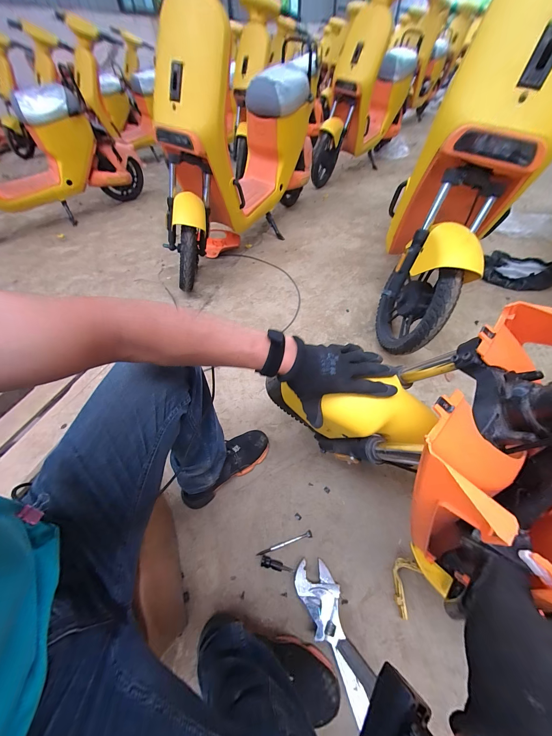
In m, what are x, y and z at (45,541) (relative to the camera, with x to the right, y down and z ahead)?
(-0.279, 0.211, 0.303)

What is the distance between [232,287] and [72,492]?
1.145 metres

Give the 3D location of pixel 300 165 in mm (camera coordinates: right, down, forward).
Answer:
(169, -1370, 1690)

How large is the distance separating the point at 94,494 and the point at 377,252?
159.7cm

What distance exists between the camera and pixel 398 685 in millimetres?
188

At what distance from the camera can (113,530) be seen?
352mm

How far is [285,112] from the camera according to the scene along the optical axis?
4.296ft

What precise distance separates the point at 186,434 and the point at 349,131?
2.408m

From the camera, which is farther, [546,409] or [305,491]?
[305,491]

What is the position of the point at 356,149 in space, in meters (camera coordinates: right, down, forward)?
(0.646, -1.759, 2.016)

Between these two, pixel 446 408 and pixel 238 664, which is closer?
pixel 446 408

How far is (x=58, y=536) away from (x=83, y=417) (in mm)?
147

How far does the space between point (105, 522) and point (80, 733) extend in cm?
17.9

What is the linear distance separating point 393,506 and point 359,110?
2368 millimetres

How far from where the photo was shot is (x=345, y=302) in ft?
3.891

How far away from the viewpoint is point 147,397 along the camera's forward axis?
359mm

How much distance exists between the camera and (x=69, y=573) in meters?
0.298

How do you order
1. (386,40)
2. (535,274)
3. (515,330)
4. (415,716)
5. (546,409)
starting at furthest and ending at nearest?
1. (386,40)
2. (535,274)
3. (515,330)
4. (546,409)
5. (415,716)

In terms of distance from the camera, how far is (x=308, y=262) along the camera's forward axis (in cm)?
140.4

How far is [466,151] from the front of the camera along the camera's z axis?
635mm

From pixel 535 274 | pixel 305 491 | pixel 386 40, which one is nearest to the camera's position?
pixel 305 491

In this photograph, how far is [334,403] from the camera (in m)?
0.395

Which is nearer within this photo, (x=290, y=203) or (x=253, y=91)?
(x=253, y=91)
